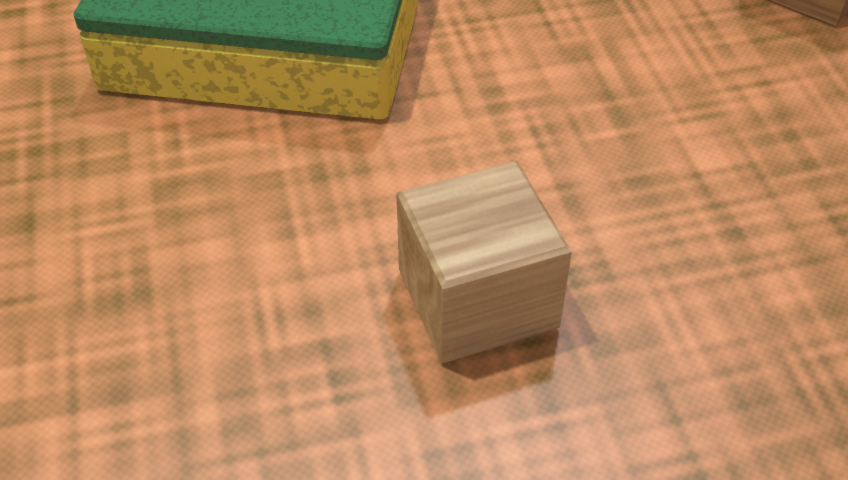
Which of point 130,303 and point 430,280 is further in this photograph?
point 130,303

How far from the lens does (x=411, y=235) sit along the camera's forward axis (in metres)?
0.242

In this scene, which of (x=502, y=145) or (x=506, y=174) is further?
(x=502, y=145)

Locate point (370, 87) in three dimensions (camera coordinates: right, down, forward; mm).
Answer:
(-15, -42, 292)

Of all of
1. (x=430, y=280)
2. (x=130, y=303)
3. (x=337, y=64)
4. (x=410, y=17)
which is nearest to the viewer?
(x=430, y=280)

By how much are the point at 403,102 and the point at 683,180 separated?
0.082 m

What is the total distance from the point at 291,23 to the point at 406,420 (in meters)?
0.114

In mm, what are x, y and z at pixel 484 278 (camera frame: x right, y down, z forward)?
(13, 8, 229)

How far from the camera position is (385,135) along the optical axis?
0.300 m

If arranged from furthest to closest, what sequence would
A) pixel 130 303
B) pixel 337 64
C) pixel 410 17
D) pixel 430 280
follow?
pixel 410 17 → pixel 337 64 → pixel 130 303 → pixel 430 280

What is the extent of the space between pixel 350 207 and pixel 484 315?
6.0 cm

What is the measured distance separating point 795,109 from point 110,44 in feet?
0.639

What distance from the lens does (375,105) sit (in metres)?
0.297

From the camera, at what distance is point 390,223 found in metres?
0.278

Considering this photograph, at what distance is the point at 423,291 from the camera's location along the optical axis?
0.245m

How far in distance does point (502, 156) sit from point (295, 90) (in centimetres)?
6.1

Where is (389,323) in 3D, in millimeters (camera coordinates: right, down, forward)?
(-8, 20, 257)

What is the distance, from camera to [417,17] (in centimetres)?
33.5

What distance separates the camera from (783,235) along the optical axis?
0.901ft

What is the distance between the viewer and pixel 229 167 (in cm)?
29.1

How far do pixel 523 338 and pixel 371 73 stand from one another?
0.086m

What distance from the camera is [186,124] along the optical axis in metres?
0.303

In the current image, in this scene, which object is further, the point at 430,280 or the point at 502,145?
the point at 502,145
